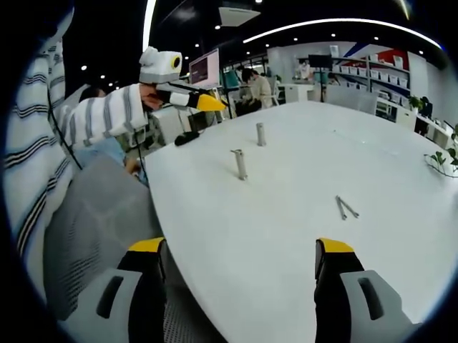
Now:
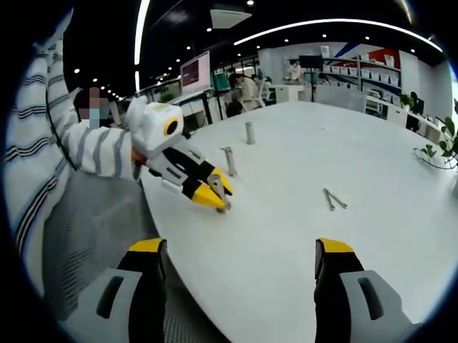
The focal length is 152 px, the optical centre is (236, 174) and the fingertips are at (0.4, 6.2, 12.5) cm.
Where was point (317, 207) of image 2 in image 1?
[328, 215]
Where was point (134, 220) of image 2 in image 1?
[140, 219]
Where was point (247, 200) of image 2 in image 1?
[256, 204]
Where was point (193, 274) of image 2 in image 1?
[194, 272]
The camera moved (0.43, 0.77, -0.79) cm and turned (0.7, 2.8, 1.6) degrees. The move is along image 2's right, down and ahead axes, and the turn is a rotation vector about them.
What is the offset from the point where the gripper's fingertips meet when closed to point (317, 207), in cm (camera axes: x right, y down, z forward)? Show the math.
Match in image 1: (328, 215)
Lens distortion: too large to triangulate
Depth by eye ≈ 21.3 cm
Right of the camera ≈ 12.8 cm
Down from the camera ≈ 5.2 cm
From the fingertips = (right, down, depth) - fingertips = (12.8, 5.2, 21.3) - (0.4, 6.2, 12.5) = (12.4, -1.0, 8.8) cm
Would closing now pinch that exact spot? no
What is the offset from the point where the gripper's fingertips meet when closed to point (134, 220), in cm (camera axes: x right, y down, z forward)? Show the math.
Match in image 1: (140, 219)
Lens distortion: too large to triangulate
Depth by eye ≈ 23.7 cm
Right of the camera ≈ -19.9 cm
Down from the camera ≈ 9.0 cm
From the fingertips = (right, down, depth) - fingertips = (-19.9, 9.0, 23.7) - (0.4, 6.2, 12.5) = (-20.3, 2.8, 11.2) cm
Would closing now pinch that exact spot? no
